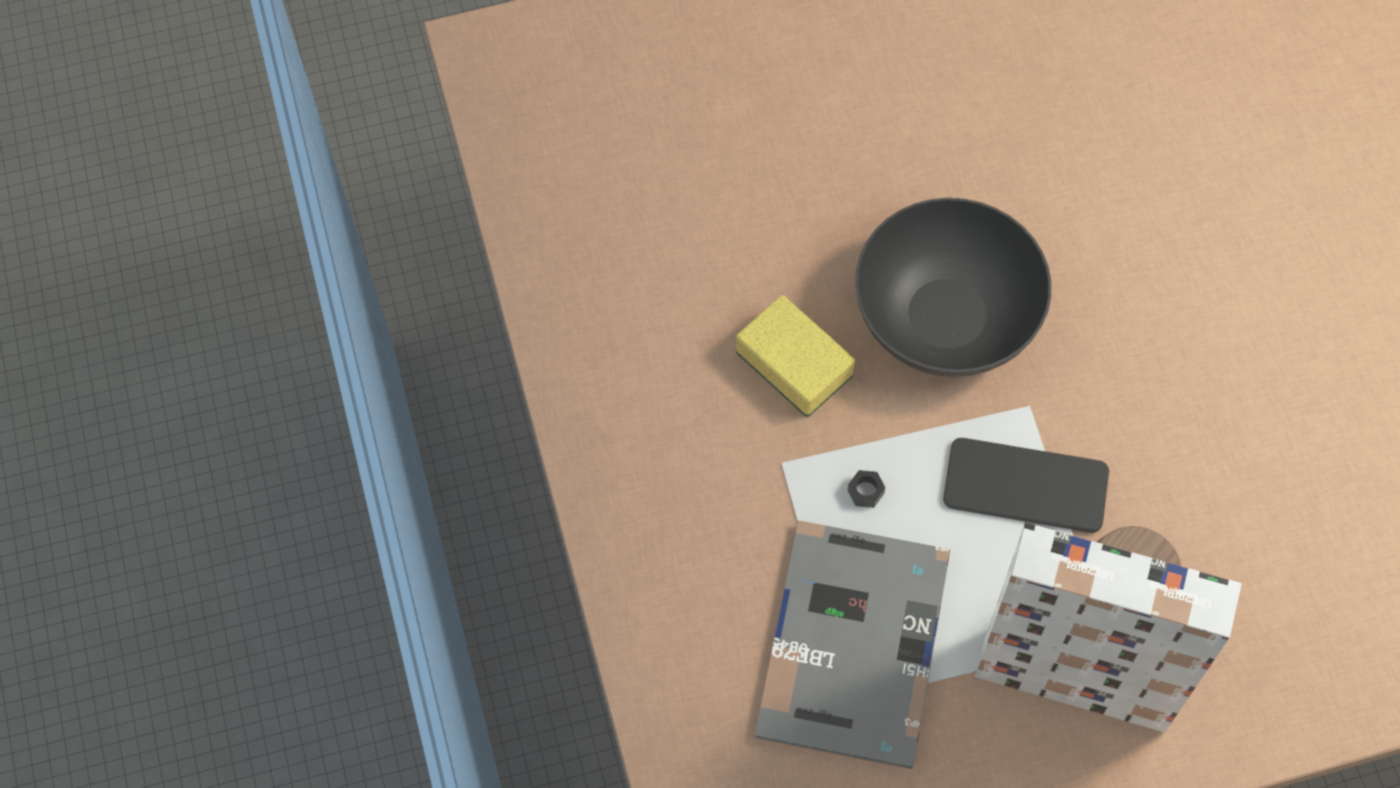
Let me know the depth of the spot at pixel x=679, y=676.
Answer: 2.07 metres
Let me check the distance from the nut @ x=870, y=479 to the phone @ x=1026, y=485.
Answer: 0.15 metres
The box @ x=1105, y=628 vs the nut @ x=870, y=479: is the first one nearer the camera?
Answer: yes
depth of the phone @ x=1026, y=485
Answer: 2.14 metres
